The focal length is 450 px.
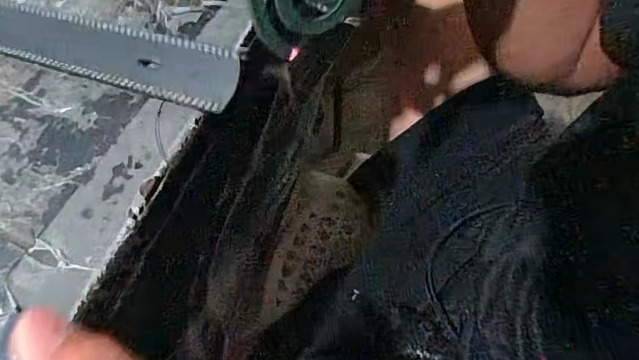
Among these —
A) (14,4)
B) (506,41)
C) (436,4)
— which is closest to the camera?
(14,4)

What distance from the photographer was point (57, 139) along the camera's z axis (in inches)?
8.28

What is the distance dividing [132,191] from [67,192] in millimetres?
32

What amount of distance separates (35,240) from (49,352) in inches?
3.18

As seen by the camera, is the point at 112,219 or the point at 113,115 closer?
the point at 112,219

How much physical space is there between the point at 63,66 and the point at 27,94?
0.080ft

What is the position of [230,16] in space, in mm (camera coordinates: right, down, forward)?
(-51, -92, 240)

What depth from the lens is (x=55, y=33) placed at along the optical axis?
0.231 metres

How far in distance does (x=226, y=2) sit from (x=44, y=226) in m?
0.152

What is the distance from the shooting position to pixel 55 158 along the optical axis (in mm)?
205

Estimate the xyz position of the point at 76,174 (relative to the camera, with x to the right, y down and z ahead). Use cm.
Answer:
(-11.7, -0.2, 20.1)

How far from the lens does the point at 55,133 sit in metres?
0.211

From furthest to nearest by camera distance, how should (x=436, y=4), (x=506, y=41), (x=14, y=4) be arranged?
(x=436, y=4)
(x=506, y=41)
(x=14, y=4)

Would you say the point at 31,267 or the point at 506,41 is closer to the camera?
the point at 31,267

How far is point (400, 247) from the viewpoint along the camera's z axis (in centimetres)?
45.0

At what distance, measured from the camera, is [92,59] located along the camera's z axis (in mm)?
224

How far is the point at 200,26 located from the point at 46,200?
0.122 metres

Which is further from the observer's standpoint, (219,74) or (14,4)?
(14,4)

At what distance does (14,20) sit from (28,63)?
0.031m

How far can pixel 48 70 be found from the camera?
0.226 metres

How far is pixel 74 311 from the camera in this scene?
176 millimetres

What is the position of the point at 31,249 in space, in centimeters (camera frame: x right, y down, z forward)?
(-13.0, 3.1, 18.7)

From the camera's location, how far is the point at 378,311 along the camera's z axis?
1.407 ft
